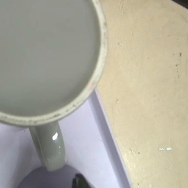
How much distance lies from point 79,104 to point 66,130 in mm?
121

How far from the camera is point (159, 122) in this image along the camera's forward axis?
0.857ft

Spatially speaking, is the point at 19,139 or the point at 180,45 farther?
the point at 180,45

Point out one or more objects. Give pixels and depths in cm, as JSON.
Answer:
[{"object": "grey mug", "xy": [23, 36], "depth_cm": 8.7}]

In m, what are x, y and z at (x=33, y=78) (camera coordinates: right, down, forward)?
(-0.027, -0.006, 0.089)

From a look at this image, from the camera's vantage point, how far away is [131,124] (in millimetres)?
246

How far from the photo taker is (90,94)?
0.320 feet

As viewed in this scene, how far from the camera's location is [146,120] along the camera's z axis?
9.99 inches

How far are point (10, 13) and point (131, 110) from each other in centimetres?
18.4

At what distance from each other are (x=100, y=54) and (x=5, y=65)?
4.4 cm

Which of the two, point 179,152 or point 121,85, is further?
point 179,152

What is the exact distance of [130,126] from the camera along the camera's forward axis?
24.6cm

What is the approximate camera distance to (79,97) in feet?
0.314

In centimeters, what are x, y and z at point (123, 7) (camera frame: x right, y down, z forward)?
(3.1, -9.2, 24.3)

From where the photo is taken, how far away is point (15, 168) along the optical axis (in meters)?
0.191

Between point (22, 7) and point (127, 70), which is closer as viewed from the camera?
point (22, 7)

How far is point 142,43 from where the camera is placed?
25.3 centimetres

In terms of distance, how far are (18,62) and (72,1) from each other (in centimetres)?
3.8
